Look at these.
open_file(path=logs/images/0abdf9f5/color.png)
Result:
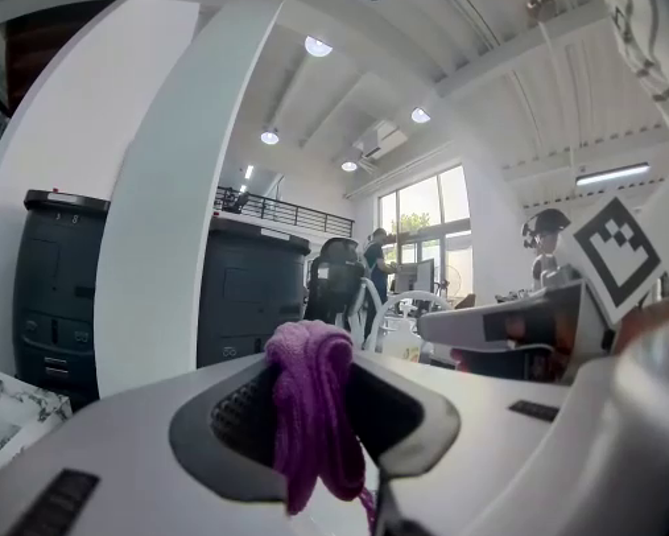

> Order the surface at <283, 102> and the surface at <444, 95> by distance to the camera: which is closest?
The surface at <444, 95>, it seems.
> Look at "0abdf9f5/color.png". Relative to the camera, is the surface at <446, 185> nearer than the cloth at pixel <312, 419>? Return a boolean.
False
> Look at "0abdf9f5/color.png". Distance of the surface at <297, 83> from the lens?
I'd estimate 11.7 feet.
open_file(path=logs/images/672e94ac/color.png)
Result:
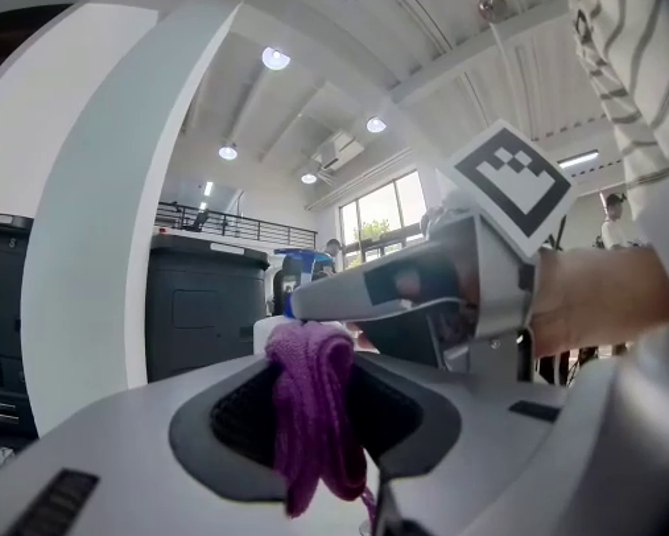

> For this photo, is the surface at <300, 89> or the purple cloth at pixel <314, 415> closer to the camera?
It's the purple cloth at pixel <314, 415>.
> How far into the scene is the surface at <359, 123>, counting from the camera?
Its depth is about 15.0 feet.
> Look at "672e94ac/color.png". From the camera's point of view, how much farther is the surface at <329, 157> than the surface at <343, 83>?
It's 13.0 feet deeper.
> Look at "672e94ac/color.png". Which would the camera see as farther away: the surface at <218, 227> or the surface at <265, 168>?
That would be the surface at <265, 168>.
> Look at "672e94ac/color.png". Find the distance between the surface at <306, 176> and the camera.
19.6 feet or so.
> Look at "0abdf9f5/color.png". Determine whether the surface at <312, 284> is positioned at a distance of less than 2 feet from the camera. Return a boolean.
False
